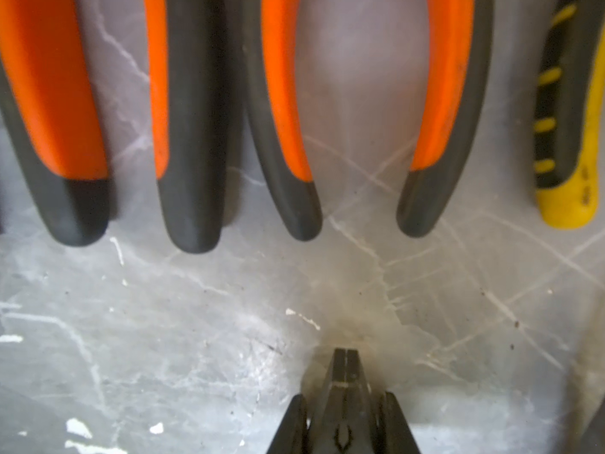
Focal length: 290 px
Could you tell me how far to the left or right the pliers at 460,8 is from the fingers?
2.4 centimetres to the right.
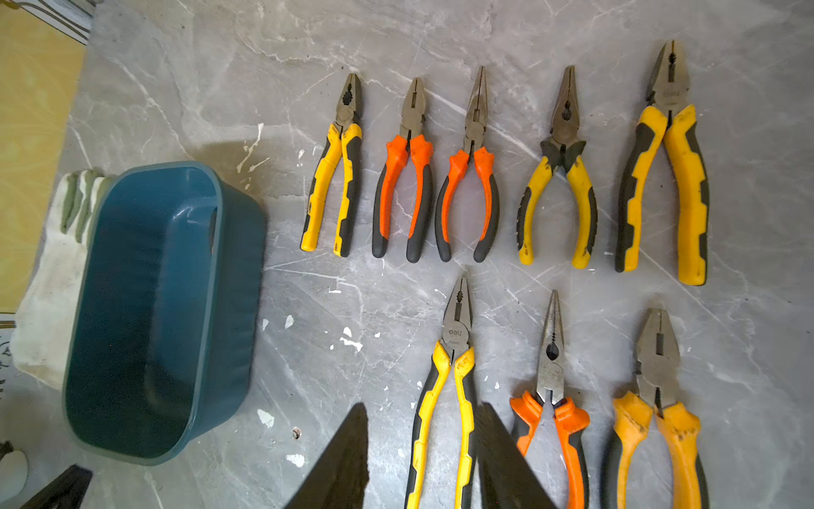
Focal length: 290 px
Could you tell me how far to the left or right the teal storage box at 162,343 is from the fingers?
29.0 centimetres to the left.
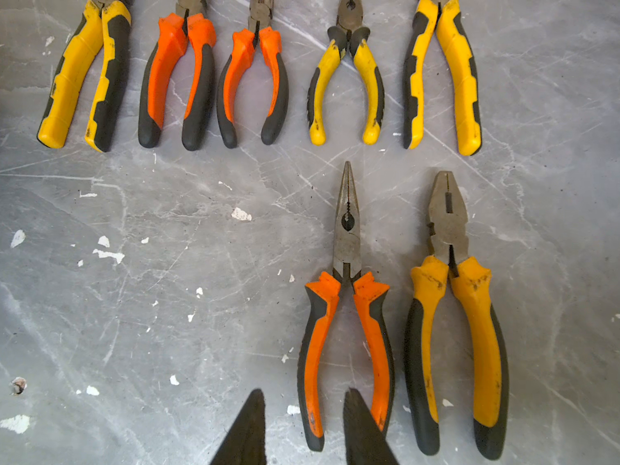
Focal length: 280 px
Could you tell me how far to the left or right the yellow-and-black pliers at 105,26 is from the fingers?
16.0 centimetres to the left.
